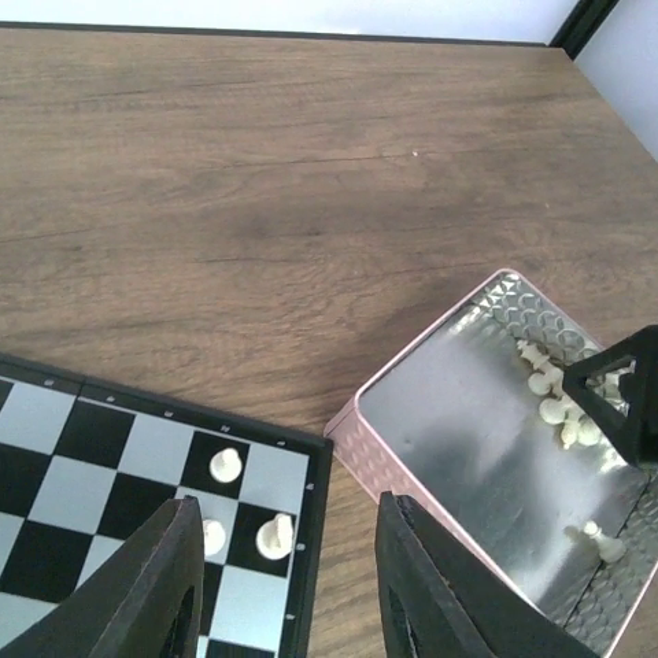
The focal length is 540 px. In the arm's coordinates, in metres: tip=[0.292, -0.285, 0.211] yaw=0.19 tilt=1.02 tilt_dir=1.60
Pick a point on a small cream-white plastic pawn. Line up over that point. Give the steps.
Small cream-white plastic pawn: pixel (613, 549)
Going straight down, the gripper lands at: (187, 619)
Gap right in the picture: about 0.238 m
Gap up in the picture: about 0.037 m
Picture right, in the arm's axes = (cos(yaw), sin(yaw)) = (cos(0.19), sin(0.19)) = (0.982, 0.189)
Picture up, in the arm's axes = (-sin(yaw), cos(yaw)) = (-0.189, 0.982)
Move = gap right * picture right + gap up * picture up = 0.238 * (0.982, 0.189) + 0.037 * (-0.189, 0.982) = (0.227, 0.081) m
Goal = tip + move = (0.292, -0.285) + (0.227, 0.081) = (0.519, -0.204) m
Distance to move = sqrt(0.227^2 + 0.081^2) = 0.241 m
Already lined up (within 0.02 m)? 0.241 >= 0.02, so no
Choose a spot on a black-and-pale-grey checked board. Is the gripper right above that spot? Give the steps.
Black-and-pale-grey checked board: pixel (0, 473)
Going straight down, the gripper lands at: (187, 619)
Gap right in the picture: about -0.096 m
Gap up in the picture: about 0.058 m
Picture right, in the arm's axes = (cos(yaw), sin(yaw)) = (cos(0.19), sin(0.19)) = (0.982, 0.189)
Picture up, in the arm's axes = (-sin(yaw), cos(yaw)) = (-0.189, 0.982)
Move = gap right * picture right + gap up * picture up = -0.096 * (0.982, 0.189) + 0.058 * (-0.189, 0.982) = (-0.105, 0.039) m
Goal = tip + move = (0.292, -0.285) + (-0.105, 0.039) = (0.187, -0.246) m
Distance to move = sqrt((-0.105)^2 + 0.039^2) = 0.112 m
Lined up (within 0.02 m)? 0.112 >= 0.02, so no
